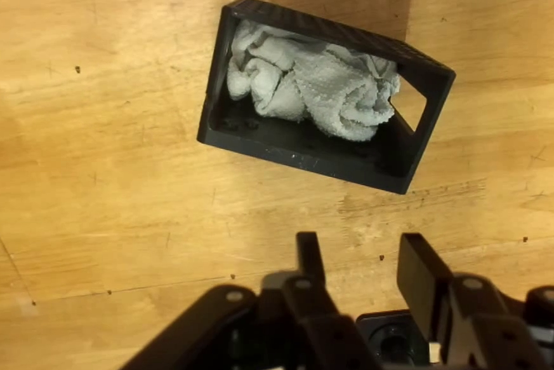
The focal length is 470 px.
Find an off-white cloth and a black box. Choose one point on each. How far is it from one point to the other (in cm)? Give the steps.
Off-white cloth: at (312, 79), depth ≈ 31.3 cm
Black box: at (374, 163), depth ≈ 29.6 cm
Offset across the image ≈ 6.9 cm
Depth offset = 31.3 - 29.6 = 1.7 cm
Total distance = √(offset across the image² + depth offset²) = √(6.9² + 1.7²) = 7.1 cm
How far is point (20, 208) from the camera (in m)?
0.456
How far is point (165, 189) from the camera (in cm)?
44.3
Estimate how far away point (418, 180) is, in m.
0.434
